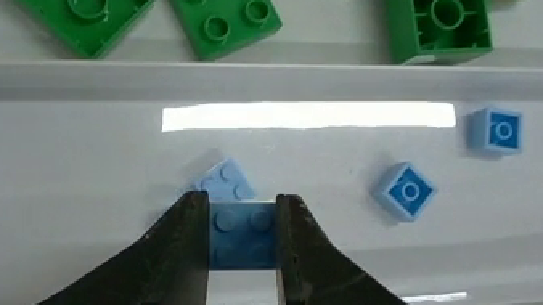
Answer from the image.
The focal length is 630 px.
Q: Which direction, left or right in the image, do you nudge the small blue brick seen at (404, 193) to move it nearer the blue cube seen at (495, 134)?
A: right
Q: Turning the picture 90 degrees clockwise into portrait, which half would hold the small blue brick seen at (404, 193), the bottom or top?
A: bottom
